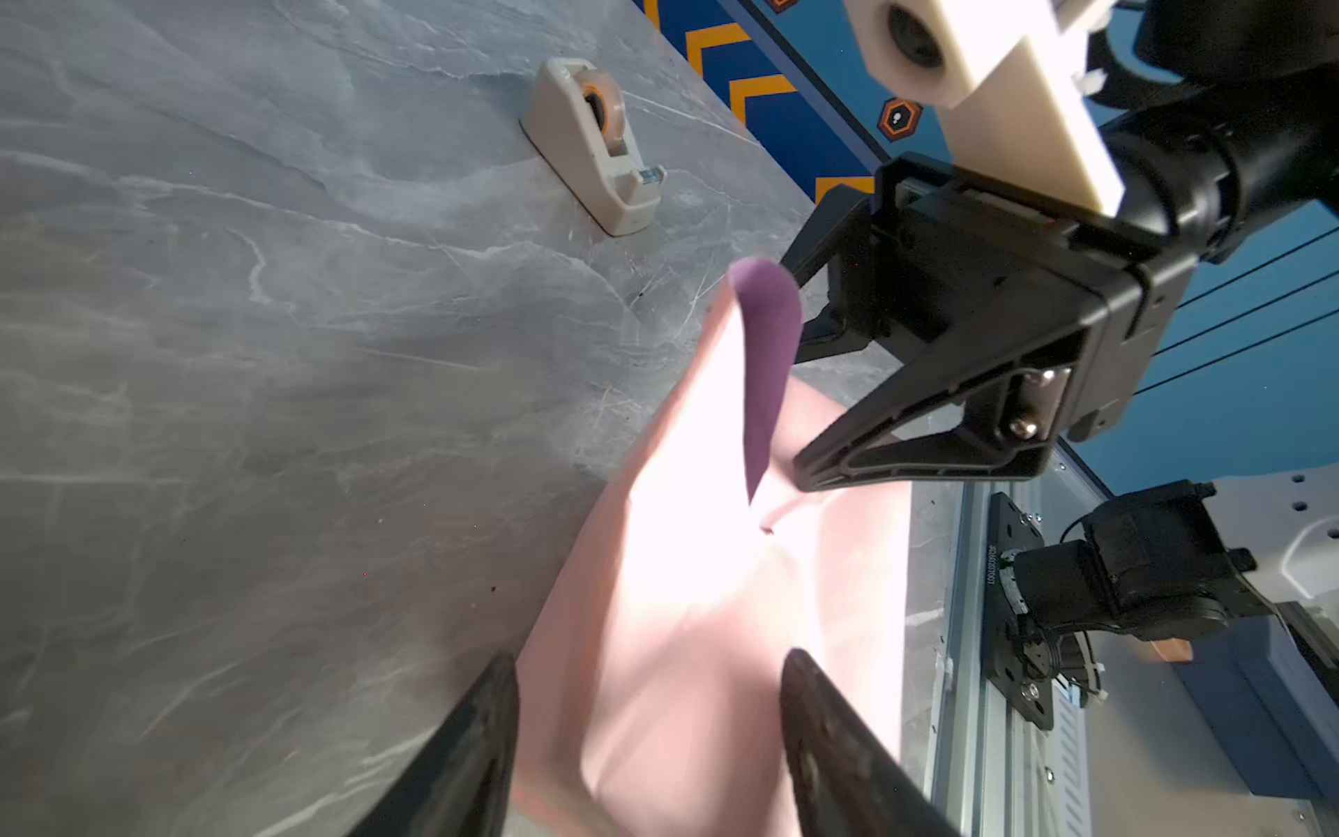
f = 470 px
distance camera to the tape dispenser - 33.4 centimeters
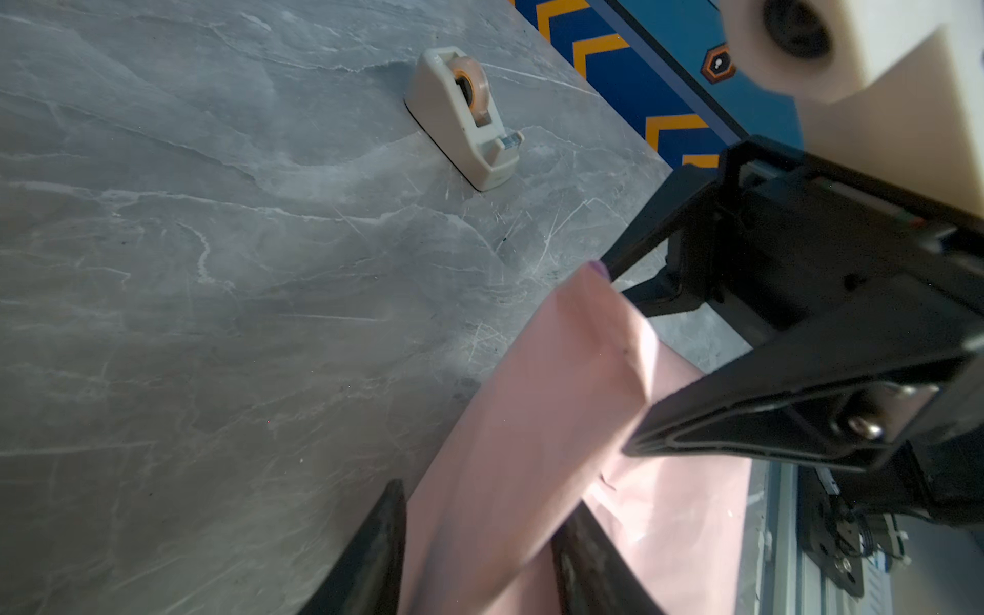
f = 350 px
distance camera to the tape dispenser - 30.4 centimeters
